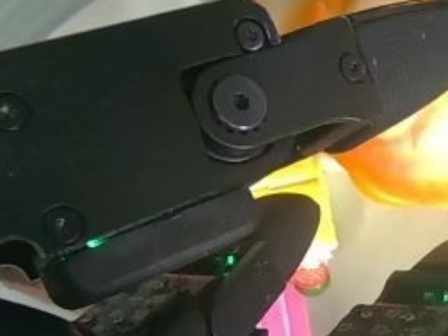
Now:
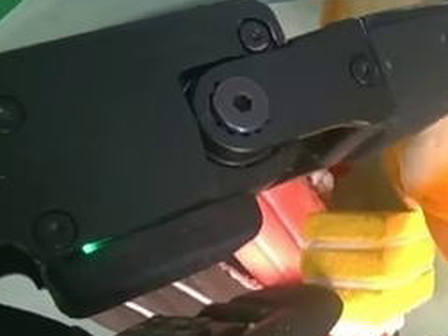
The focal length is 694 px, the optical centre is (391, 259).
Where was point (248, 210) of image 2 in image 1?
on the gripper
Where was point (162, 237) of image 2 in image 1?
on the gripper
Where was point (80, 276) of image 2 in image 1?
on the gripper
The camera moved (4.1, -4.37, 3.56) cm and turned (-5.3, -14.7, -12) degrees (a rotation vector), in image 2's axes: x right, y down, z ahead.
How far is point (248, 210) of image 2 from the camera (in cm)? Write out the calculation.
Same point in image 1: it moves with the camera, so can't triangulate
Depth by eye ≈ 8.4 cm
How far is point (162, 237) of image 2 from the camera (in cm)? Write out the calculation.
Same point in image 1: it moves with the camera, so can't triangulate
Depth by eye ≈ 7.7 cm
